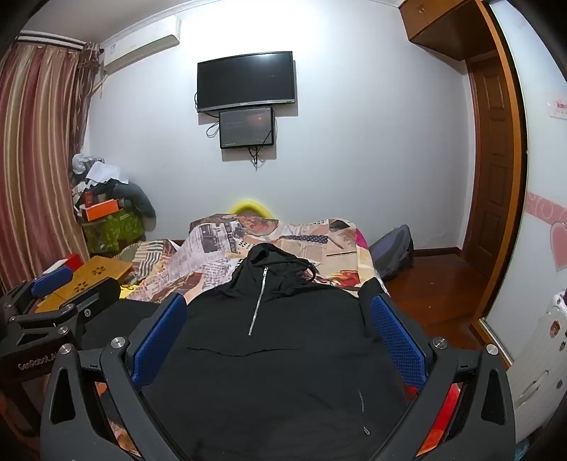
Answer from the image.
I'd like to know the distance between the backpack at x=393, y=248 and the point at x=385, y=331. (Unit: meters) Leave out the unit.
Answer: 1.58
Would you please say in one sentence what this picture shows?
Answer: The picture shows a room with a black hooded garment spread out in front of a patterned cloth, with two dark screens on the white wall behind and gripper fingers at the edges of the view.
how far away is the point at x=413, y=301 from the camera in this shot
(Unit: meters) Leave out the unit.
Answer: 1.19
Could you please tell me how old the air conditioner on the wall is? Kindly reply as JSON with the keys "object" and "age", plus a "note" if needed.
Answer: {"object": "air conditioner", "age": null, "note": "The age can't be determined from the photo."}
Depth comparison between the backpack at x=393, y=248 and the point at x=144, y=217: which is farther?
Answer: point at x=144, y=217
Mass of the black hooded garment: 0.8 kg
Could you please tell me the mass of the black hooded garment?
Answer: The black hooded garment has a mass of 0.8 kg.
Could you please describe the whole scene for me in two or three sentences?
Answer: This is an indoor room with white walls, striped curtains on the left and a brown wooden door on the right. A black garment with a hood and a light-coloured zip is laid out in the foreground, with patterned fabric behind it and a pile of assorted items to the left. Black gripper parts with blue pads reach in from both sides.
